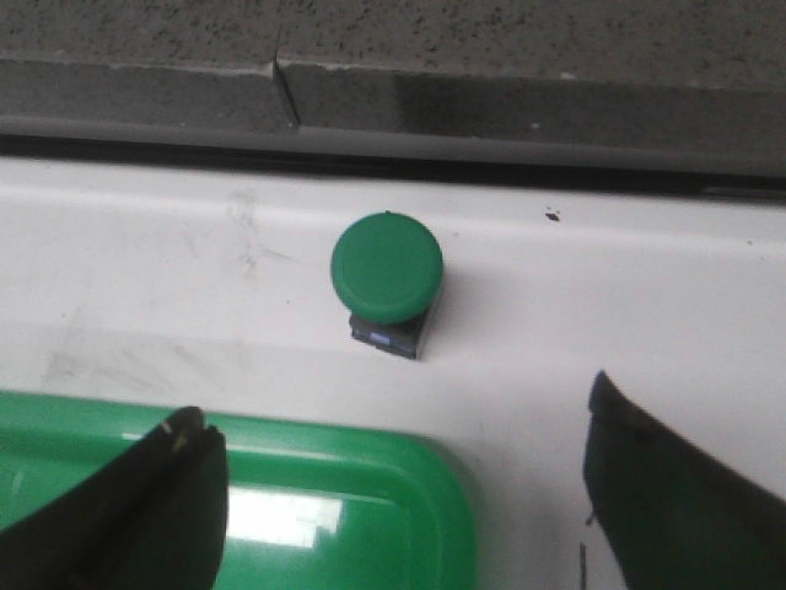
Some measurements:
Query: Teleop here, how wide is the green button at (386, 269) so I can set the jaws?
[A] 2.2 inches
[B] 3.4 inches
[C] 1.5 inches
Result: C
